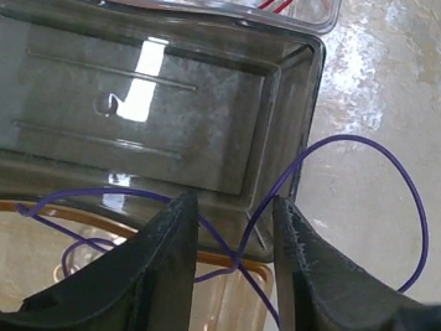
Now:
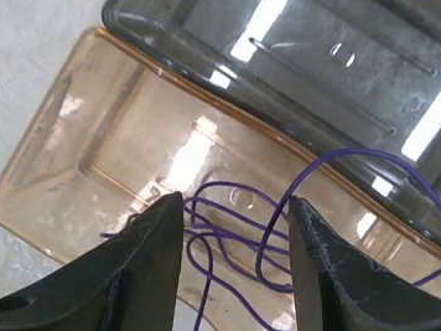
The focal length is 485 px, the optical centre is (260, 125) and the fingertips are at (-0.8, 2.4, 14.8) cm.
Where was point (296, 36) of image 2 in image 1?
[55, 102]
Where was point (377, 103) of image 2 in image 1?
[158, 135]
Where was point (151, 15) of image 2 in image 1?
out of view
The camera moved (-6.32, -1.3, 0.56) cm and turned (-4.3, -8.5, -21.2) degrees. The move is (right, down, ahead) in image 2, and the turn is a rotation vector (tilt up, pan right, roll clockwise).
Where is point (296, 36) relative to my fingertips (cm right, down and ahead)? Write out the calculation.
Same point in image 1: (55, 102)
Lens distortion: small
With the camera's turn undone = (55, 102) rotated by (4.3, 8.5, 21.2) degrees = (160, 11)
Shift in x = 160 - 296 = -136 px
Pixels from centre = 160 - 260 = -100 px
Depth = (focal length × move right - pixels from centre × move ahead) / shift = (485 × (-6.32) - (-100) × 0.56) / (-136) = (-3065.2 - (-56)) / (-136) = -3009.2 / (-136) = 22.1 cm
Right of the camera = (x - centre x) × depth / focal length = (296 - 260) × 22.1 / 485 = 1.6 cm
Down from the camera = (y - centre y) × depth / focal length = (36 - 125) × 22.1 / 485 = -4.1 cm
From the fingertips = (right, down, depth) - fingertips = (1.6, -4.1, 22.1) - (-0.8, 2.4, 14.8) = (2.4, -6.5, 7.3) cm
Would closing now pinch that exact spot? no
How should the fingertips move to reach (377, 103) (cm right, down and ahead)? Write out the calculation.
Same point in image 1: (158, 135)
Lens distortion: small
With the camera's turn undone = (158, 135) rotated by (4.3, 8.5, 21.2) degrees = (239, 76)
Shift in x = 239 - 377 = -138 px
Pixels from centre = 239 - 260 = -21 px
Depth = (focal length × move right - pixels from centre × move ahead) / shift = (485 × (-6.32) - (-21) × 0.56) / (-138) = (-3065.2 - (-11.76)) / (-138) = -3053.44 / (-138) = 22.1 cm
Right of the camera = (x - centre x) × depth / focal length = (377 - 260) × 22.1 / 485 = 5.3 cm
Down from the camera = (y - centre y) × depth / focal length = (103 - 125) × 22.1 / 485 = -1.0 cm
From the fingertips = (right, down, depth) - fingertips = (5.3, -1.0, 22.1) - (-0.8, 2.4, 14.8) = (6.1, -3.4, 7.3) cm
Would closing now pinch that exact spot? no
